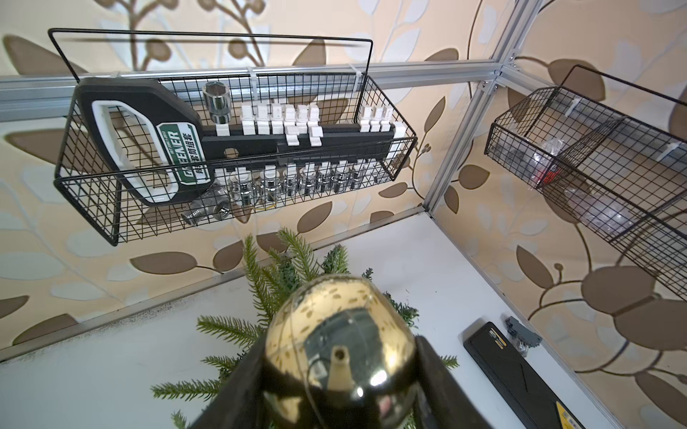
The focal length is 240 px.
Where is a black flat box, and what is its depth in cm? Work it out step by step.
Position in the image: (512, 371)
Edge pixels: (503, 398), (535, 370)
Size in pixels = √((535 − 503)² + (398 − 370)²) = 43 px
Physical size ≈ 9.0 cm
Depth = focal length × physical size ÷ size in pixels = 240 × 9.0 ÷ 43 = 50.2 cm
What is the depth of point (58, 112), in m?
0.262
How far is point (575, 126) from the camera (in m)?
0.444
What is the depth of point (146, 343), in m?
0.475
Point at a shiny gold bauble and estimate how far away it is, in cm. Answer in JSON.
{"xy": [340, 334], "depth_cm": 7.3}
